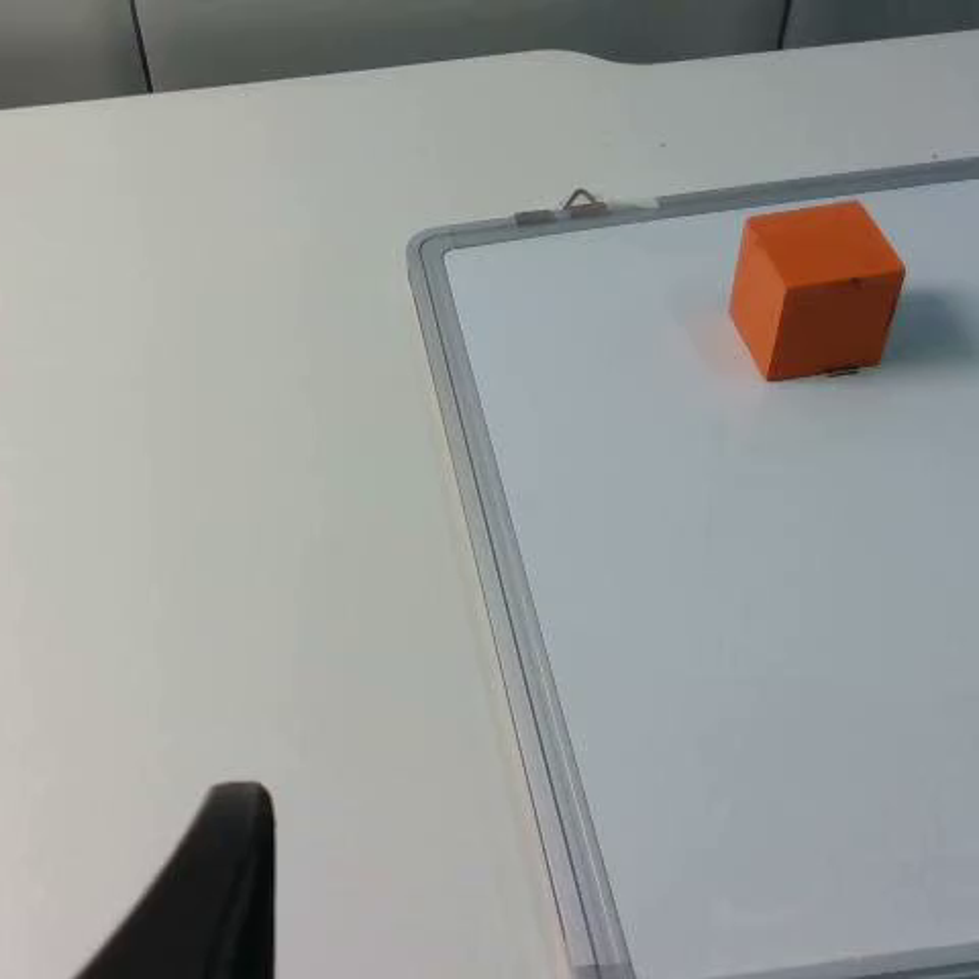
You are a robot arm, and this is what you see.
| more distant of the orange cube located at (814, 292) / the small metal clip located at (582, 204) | small metal clip |
